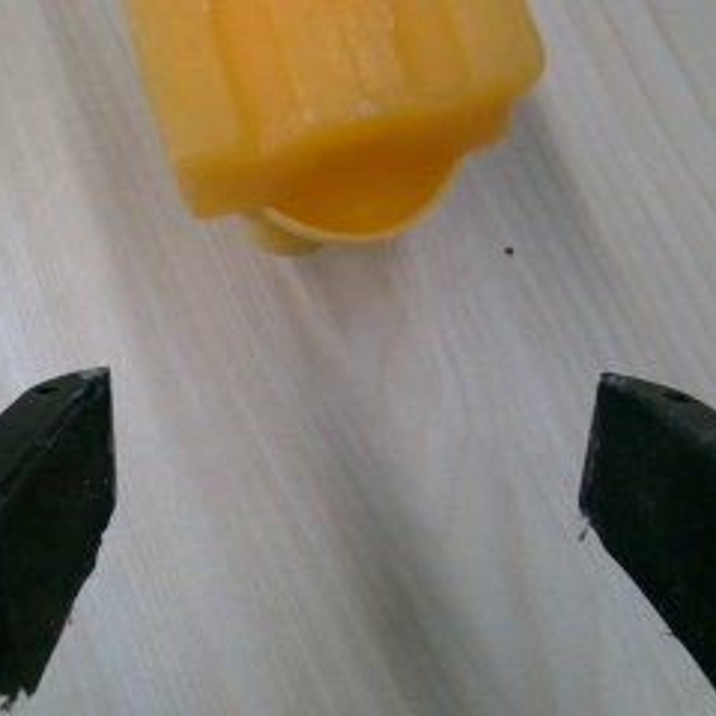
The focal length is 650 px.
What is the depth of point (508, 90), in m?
0.12
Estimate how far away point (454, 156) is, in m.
0.14
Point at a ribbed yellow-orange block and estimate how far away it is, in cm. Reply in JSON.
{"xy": [326, 99], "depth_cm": 11.3}
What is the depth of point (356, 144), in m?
0.12
